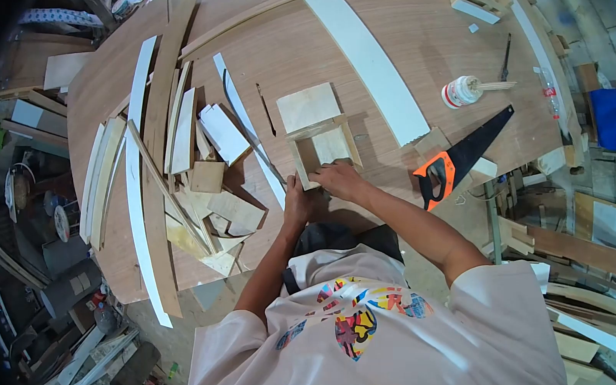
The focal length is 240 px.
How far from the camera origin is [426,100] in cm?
60.8

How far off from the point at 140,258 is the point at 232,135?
0.606 metres

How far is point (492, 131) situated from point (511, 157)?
0.133m

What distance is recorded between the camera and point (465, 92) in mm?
482

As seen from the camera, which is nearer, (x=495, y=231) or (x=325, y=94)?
(x=325, y=94)

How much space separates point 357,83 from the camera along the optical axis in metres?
0.611

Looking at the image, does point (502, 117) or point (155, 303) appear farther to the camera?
point (155, 303)

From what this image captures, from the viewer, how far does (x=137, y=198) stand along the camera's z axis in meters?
0.683

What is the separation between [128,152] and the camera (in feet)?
2.193

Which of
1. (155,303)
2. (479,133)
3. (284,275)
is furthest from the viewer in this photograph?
(155,303)

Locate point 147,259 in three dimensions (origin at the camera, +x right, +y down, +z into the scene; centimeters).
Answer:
(-60.6, 23.5, 71.1)

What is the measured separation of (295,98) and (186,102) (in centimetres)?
34.3

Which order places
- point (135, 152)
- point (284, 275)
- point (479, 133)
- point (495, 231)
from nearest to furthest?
point (284, 275) → point (479, 133) → point (135, 152) → point (495, 231)

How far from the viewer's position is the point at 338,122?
54.8 cm

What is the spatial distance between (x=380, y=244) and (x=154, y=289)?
2.773ft

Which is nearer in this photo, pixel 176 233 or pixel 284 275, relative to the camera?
pixel 284 275

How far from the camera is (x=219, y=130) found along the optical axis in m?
0.628

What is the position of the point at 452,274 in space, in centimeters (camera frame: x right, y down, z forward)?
(20.4, 11.5, 27.7)

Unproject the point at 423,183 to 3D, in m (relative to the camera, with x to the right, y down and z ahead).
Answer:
(0.315, -0.027, 0.596)

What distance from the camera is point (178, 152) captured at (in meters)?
0.615

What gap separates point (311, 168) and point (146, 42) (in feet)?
2.764

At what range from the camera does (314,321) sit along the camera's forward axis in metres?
0.304

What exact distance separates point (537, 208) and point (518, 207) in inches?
7.00
